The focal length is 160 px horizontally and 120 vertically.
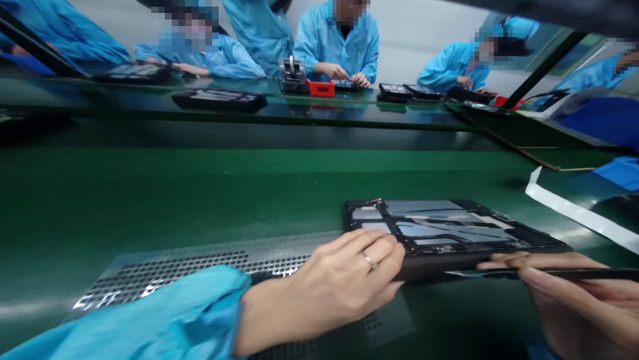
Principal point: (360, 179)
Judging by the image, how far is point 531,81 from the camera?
807 millimetres

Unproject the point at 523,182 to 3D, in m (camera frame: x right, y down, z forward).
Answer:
(0.439, 0.010, 0.427)

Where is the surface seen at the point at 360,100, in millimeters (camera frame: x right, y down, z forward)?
(0, -570, 867)

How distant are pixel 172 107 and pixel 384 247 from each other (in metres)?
0.898

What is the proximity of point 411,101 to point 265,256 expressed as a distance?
1.096 metres

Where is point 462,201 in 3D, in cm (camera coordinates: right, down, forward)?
(19.4, 5.5, 30.3)

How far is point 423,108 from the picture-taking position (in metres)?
0.905

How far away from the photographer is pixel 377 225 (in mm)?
199

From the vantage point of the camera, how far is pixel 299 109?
861 millimetres

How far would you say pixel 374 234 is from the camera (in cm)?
15.3

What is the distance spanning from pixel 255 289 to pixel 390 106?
1039 mm

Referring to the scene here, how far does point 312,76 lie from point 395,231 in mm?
1215

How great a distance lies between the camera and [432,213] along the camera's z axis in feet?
0.795

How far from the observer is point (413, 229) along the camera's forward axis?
0.193 metres

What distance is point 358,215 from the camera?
22.4cm

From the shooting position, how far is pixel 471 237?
0.596 ft

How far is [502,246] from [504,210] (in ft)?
0.804
